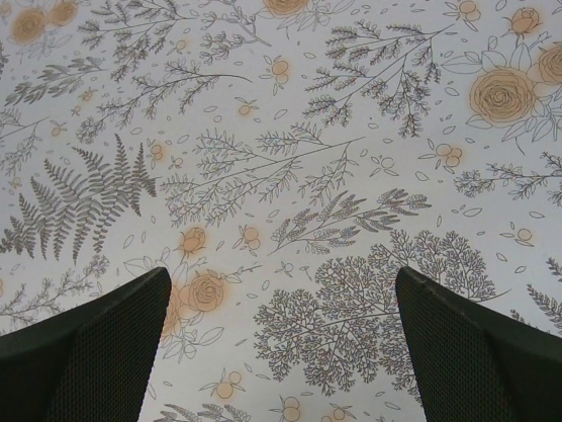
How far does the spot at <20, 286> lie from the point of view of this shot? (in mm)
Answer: 324 mm
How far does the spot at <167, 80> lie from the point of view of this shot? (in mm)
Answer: 334 mm
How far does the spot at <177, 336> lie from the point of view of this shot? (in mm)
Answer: 278 mm
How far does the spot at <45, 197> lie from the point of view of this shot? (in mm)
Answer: 338 mm
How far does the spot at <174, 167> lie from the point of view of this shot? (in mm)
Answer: 312 mm
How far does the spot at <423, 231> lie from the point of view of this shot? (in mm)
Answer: 252 mm
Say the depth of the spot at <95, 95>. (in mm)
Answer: 350 mm
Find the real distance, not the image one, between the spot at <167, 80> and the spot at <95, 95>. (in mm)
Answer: 70 mm
